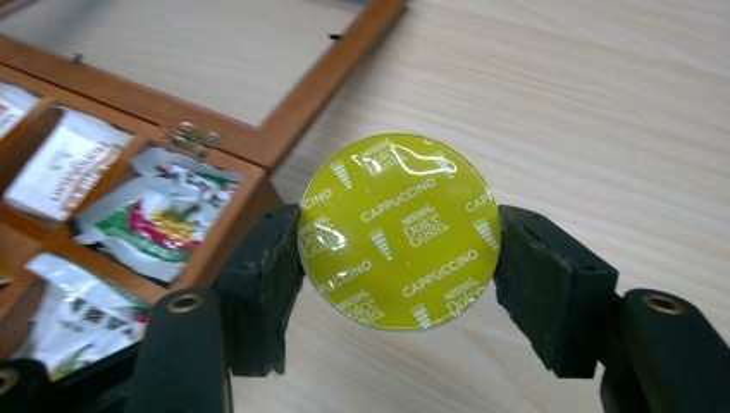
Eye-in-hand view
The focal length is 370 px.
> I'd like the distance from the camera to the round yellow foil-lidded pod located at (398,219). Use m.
About 0.083 m
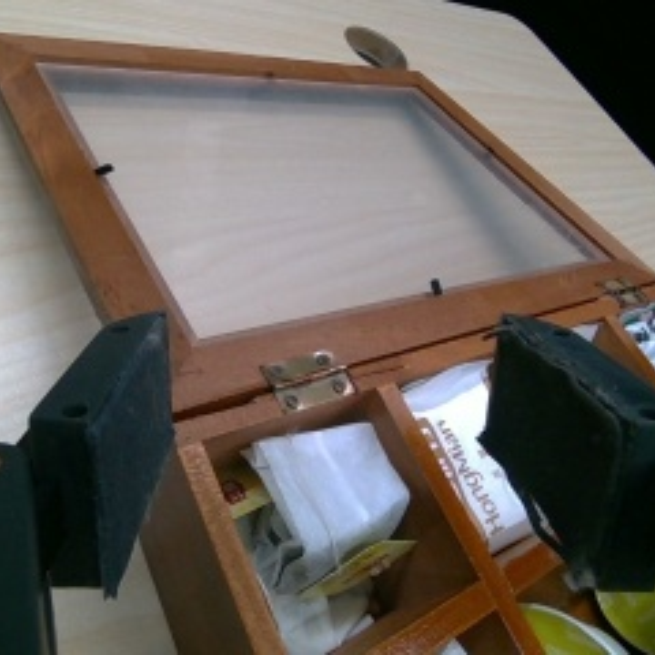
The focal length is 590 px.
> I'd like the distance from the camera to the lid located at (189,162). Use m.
About 0.249 m
